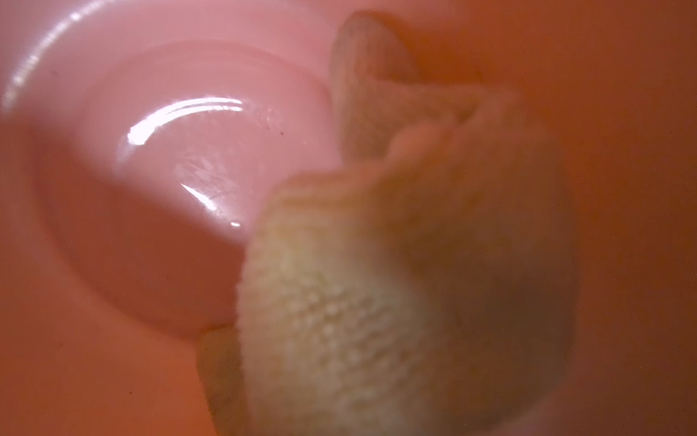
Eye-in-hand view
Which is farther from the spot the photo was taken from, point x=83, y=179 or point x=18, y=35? Point x=83, y=179
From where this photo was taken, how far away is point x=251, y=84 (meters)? 0.088 m
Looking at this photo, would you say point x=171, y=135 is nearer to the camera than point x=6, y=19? No
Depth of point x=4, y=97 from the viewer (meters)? 0.076 m
